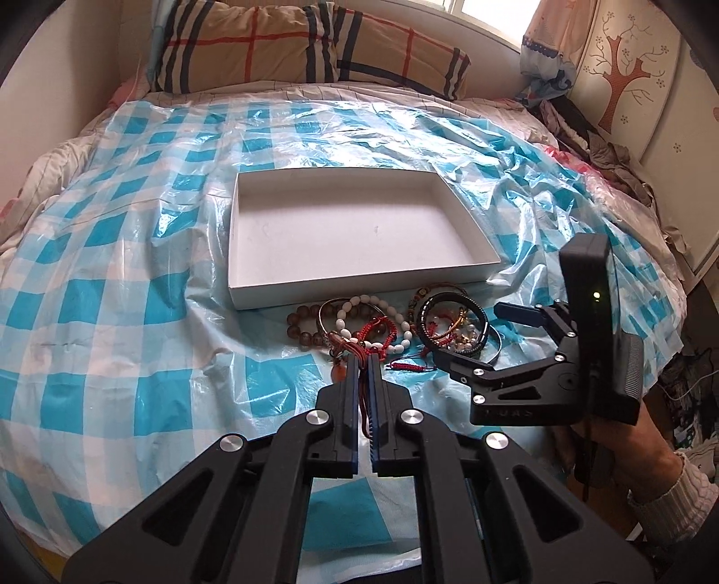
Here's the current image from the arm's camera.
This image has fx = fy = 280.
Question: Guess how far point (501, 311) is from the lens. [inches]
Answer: 10.2

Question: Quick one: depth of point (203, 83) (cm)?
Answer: 59.7

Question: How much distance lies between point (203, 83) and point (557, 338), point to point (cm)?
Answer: 105.9

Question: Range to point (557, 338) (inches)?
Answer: 7.2

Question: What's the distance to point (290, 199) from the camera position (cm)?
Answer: 33.8

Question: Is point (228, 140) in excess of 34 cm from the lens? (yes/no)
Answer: yes

